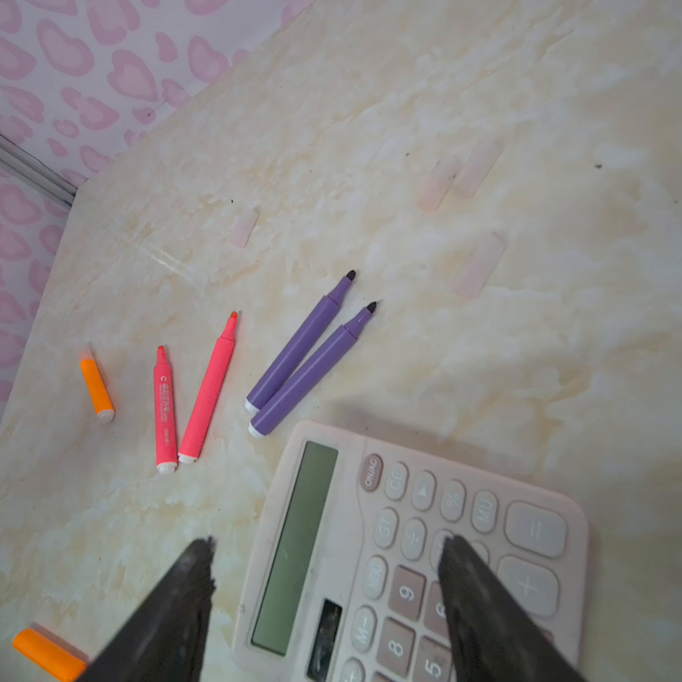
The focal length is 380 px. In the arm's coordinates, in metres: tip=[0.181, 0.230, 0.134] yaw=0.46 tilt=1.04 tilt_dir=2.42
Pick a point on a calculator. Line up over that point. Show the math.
Calculator: pixel (371, 532)
Spot straight below the gripper: (459, 549)
Offset right in the picture ~ -0.036 m
Offset up in the picture ~ 0.008 m
Picture right, in the arm's axes = (cos(yaw), sin(yaw)) = (cos(0.46), sin(0.46)) = (0.896, 0.444)
Picture up, in the arm's axes = (-sin(yaw), cos(yaw)) = (-0.444, 0.896)
Move = offset right * picture right + offset up * picture up = -0.036 * (0.896, 0.444) + 0.008 * (-0.444, 0.896) = (-0.036, -0.009) m
Goal = tip + move = (0.181, 0.230) + (-0.036, -0.009) = (0.145, 0.221) m
Distance to move = sqrt((-0.036)**2 + (-0.009)**2) = 0.037 m
Lined up already (within 0.02 m)? 0.037 >= 0.02, so no
